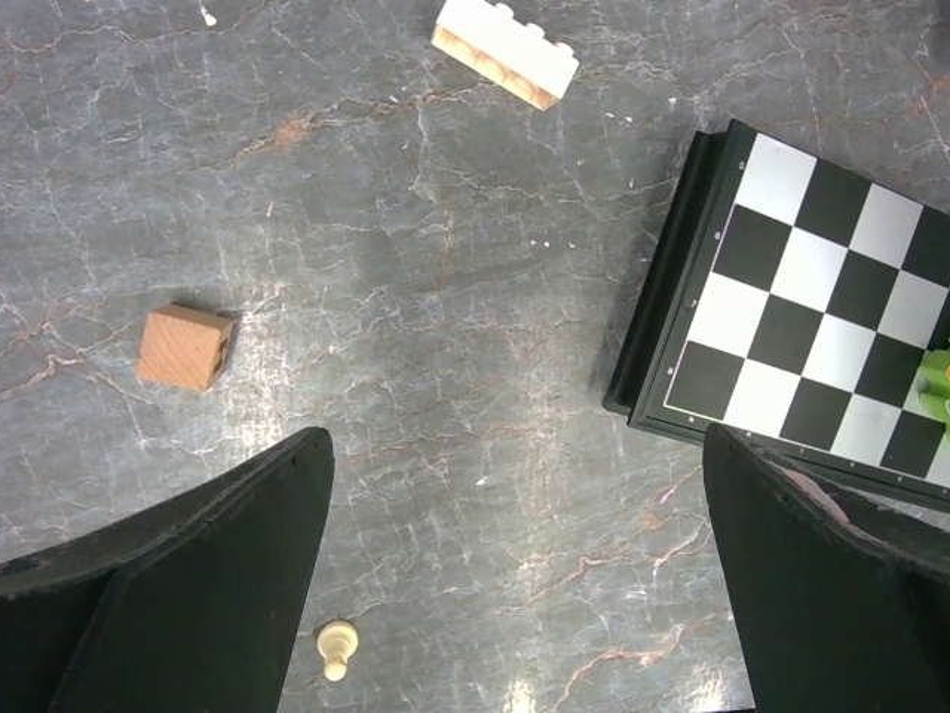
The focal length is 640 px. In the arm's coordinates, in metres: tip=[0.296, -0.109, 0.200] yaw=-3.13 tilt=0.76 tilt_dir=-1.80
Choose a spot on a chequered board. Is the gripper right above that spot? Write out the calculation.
Chequered board: at (848, 274)
Going straight down, the gripper lands at: (439, 342)
Gap right in the image ≈ 0.211 m
Gap up in the image ≈ 0.034 m
Image right, in the arm's axes = (cos(yaw), sin(yaw)) = (cos(-3.13), sin(-3.13)) = (-1.000, -0.012)
Image up, in the arm's axes = (-sin(yaw), cos(yaw)) = (0.012, -1.000)
Move = gap right · image right + gap up · image up = 0.211 · (-1.000, -0.012) + 0.034 · (0.012, -1.000) = (-0.211, -0.037) m
Goal = tip + move = (0.296, -0.109) + (-0.211, -0.037) = (0.085, -0.146) m
Length of the move = √((-0.211)² + (-0.037)²) = 0.214 m
Lined up (within 0.02 m)? 0.214 ≥ 0.02, so no
